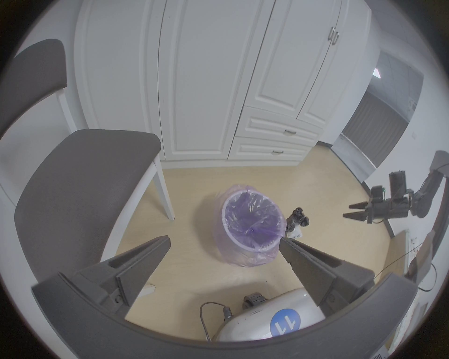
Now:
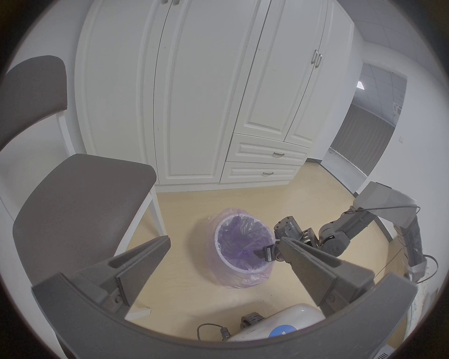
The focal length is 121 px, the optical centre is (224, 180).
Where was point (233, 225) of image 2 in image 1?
[241, 201]
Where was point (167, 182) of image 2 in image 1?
[173, 157]
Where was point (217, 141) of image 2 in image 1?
[226, 114]
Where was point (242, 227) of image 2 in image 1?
[250, 204]
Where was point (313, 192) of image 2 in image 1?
[322, 175]
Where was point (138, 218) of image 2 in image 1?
[141, 191]
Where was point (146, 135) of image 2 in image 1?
[151, 108]
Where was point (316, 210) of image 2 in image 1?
[324, 194]
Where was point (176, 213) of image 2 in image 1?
[182, 189]
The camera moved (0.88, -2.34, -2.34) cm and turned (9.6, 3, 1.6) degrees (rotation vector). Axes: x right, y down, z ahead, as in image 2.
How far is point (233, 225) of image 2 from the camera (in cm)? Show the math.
In image 1: (241, 201)
Lens distortion: small
With the camera's turn undone = (241, 201) rotated by (-9.6, -3, -1.6) degrees = (236, 222)
Disparity in x = 236 - 233 = 3 px, too small to triangulate
Depth by eye ≈ 47.7 cm
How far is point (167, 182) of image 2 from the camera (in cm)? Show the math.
In image 1: (173, 157)
Lens distortion: small
With the camera's turn undone = (173, 157) rotated by (-9.6, -3, -1.6) degrees = (166, 179)
Disparity in y = 179 - 182 = -3 px, too small to triangulate
Depth by eye ≈ 71.0 cm
